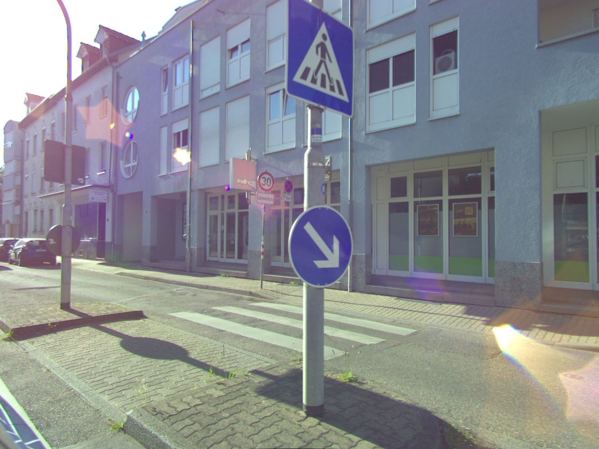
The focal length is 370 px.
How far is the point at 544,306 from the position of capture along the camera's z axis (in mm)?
7277

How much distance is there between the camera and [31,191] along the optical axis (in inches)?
1275

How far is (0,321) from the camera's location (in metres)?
10.2

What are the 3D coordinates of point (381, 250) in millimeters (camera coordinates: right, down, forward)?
(2495, 767, 11405)

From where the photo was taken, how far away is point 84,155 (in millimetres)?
23975

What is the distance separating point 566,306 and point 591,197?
8.03ft

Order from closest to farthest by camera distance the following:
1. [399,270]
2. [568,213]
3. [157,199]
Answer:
[568,213]
[399,270]
[157,199]

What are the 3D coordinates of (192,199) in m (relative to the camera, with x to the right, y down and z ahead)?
(-4.46, -1.02, 15.53)

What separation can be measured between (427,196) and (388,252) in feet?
7.05

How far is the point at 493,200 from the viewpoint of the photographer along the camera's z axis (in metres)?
9.43

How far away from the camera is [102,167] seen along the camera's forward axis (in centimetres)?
2223

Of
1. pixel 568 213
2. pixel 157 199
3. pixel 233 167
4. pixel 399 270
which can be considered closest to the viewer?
pixel 568 213

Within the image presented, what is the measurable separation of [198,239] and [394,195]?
8.23 metres

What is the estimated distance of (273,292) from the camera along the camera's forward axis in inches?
519

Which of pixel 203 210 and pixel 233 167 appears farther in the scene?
pixel 203 210

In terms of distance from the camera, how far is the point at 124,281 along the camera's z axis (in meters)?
21.0

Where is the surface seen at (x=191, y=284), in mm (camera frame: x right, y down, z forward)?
(-4440, 2415, 15338)

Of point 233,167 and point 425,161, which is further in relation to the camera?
point 233,167

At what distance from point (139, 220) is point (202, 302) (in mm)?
11031

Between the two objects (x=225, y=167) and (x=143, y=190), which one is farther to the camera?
(x=143, y=190)

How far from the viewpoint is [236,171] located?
13.9 metres

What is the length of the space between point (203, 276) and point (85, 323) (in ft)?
18.2

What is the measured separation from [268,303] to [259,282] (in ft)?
2.85
